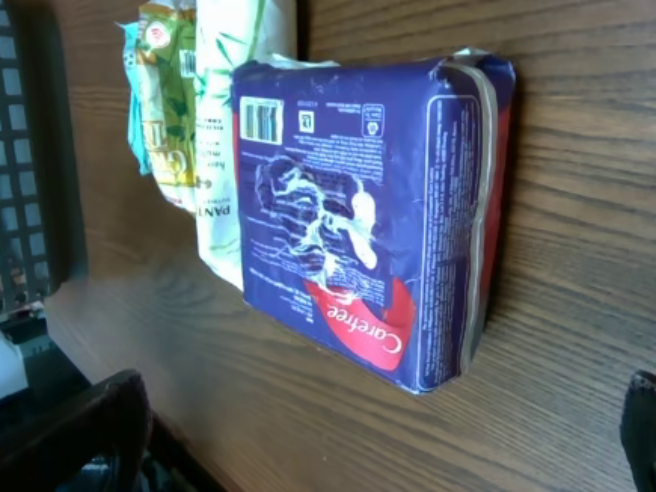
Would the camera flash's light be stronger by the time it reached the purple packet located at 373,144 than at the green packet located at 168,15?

yes

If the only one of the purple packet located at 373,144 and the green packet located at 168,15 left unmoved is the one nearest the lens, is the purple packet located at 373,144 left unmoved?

yes

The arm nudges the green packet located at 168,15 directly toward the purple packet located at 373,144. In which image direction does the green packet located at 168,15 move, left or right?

right

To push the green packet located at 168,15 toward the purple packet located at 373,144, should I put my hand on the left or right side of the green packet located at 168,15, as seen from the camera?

left

